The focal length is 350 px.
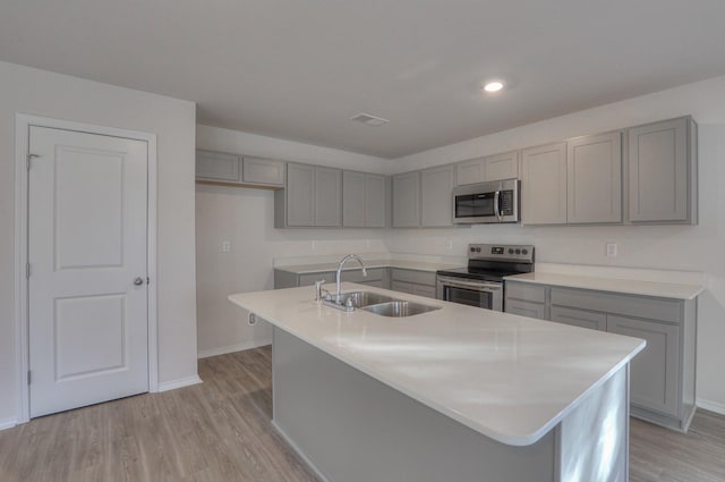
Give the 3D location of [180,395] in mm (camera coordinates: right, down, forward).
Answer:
(-1486, 1260, 2850)

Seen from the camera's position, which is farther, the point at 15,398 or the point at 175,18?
the point at 15,398

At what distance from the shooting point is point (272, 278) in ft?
13.8

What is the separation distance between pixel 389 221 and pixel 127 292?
10.5 feet

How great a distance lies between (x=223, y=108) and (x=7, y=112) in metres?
1.44

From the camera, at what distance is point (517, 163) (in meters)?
3.48

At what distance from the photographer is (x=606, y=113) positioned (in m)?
3.07

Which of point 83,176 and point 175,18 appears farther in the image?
point 83,176

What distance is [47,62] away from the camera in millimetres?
2338

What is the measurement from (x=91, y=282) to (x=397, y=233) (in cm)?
370

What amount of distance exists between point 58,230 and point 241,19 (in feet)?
6.62

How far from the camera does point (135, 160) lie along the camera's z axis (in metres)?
2.78

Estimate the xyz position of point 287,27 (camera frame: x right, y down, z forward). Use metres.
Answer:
(-0.42, -1.19, 1.94)

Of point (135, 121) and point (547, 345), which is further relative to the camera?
point (135, 121)

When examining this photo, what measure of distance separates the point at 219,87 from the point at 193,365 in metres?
2.35

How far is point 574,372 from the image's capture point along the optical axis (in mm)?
1126

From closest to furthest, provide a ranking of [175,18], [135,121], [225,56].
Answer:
[175,18], [225,56], [135,121]

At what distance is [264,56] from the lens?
2240mm

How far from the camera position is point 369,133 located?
3.94m

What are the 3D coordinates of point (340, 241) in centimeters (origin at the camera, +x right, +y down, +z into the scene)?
(-31, 0, 484)

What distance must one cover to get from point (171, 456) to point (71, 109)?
2498mm

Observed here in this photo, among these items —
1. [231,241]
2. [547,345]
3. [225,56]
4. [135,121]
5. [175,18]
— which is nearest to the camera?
[547,345]

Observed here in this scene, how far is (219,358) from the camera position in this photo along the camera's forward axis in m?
3.70
